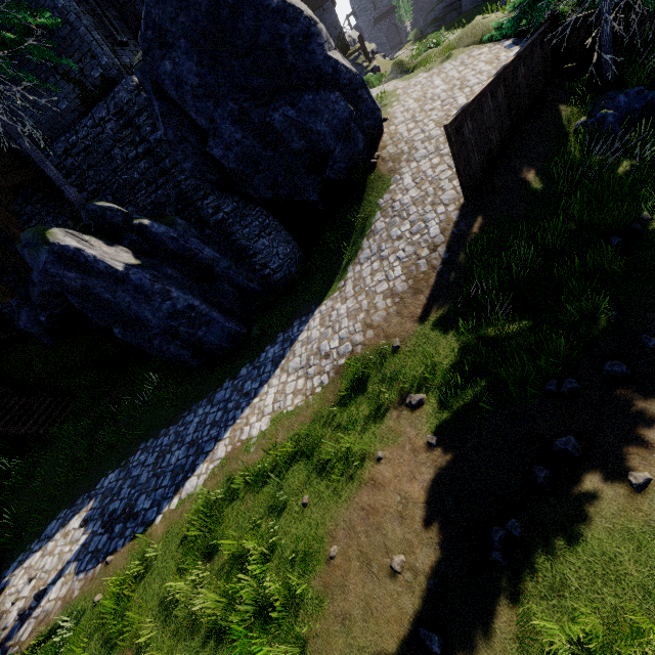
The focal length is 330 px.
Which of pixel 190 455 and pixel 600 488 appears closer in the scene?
pixel 600 488

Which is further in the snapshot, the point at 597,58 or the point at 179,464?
the point at 597,58

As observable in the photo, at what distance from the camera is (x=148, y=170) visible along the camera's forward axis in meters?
11.9

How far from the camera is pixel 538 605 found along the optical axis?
11.9 feet

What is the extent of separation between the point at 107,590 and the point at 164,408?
206 inches

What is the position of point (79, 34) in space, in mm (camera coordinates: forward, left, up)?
(10117, 7667, 9058)

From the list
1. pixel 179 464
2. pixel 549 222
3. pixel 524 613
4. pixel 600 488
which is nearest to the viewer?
pixel 524 613

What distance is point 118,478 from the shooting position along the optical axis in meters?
9.73

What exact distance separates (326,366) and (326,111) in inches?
312

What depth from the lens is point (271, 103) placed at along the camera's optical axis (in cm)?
941

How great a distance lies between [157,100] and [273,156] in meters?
3.46

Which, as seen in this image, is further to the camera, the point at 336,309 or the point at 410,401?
the point at 336,309

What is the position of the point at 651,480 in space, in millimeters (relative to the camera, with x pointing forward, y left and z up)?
(3871, -3829, -1809)

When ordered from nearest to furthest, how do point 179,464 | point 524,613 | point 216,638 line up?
point 524,613, point 216,638, point 179,464

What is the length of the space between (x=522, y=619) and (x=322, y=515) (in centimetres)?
312

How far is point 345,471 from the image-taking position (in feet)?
20.2

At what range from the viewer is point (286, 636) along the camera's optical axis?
4.61m

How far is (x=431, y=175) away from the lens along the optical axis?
9.98m

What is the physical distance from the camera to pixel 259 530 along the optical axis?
6195 mm

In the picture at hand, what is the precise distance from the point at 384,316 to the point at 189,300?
252 inches

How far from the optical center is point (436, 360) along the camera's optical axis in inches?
269

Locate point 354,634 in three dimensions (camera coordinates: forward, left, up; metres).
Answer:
(4.40, -0.36, -4.12)

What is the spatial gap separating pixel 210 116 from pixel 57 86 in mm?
6289
